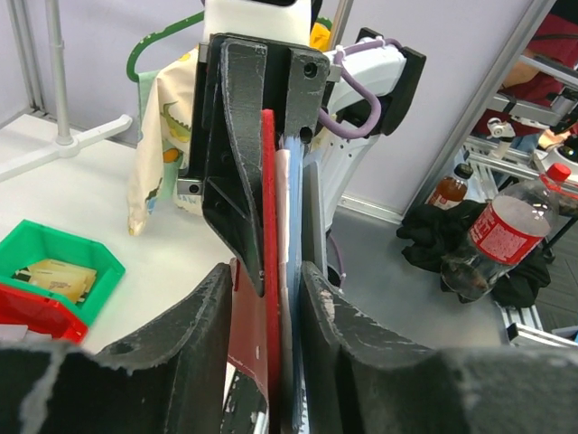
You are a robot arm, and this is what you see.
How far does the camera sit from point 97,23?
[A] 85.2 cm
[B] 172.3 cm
A

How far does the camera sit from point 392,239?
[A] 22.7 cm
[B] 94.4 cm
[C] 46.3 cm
B

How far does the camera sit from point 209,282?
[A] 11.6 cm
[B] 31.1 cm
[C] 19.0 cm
A

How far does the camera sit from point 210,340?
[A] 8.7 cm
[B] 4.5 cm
A

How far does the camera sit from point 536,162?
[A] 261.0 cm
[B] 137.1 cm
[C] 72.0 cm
B

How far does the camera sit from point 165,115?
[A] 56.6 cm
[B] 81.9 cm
A

